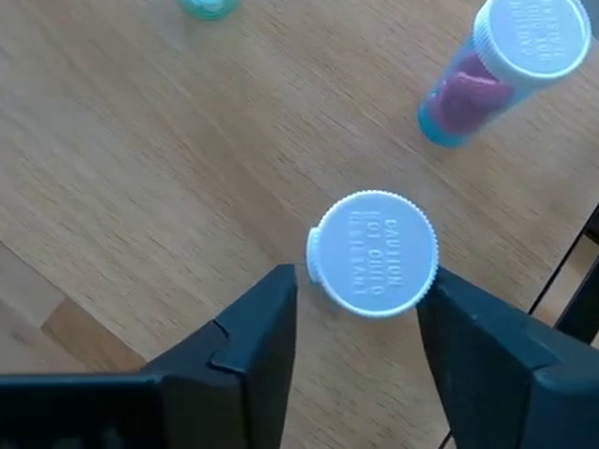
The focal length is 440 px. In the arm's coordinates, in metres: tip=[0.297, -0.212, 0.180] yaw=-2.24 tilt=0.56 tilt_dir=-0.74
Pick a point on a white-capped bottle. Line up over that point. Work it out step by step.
White-capped bottle: pixel (374, 251)
Spot straight below the gripper: (363, 280)
Gap right in the picture ≈ 0.000 m
Gap up in the picture ≈ 0.005 m
Picture right, in the arm's axes = (cos(yaw), sin(yaw)) = (cos(-2.24), sin(-2.24)) = (-0.620, -0.784)
Picture up, in the arm's axes = (-sin(yaw), cos(yaw)) = (0.784, -0.620)
Move = gap right × picture right + gap up × picture up = 0.000 × (-0.620, -0.784) + 0.005 × (0.784, -0.620) = (0.004, -0.003) m
New position = tip + move = (0.297, -0.212) + (0.004, -0.003) = (0.301, -0.215) m
Distance to move = √(0.004² + (-0.003)²) = 0.005 m
Lined up before the move (within 0.02 m)? 0.005 < 0.02, so yes
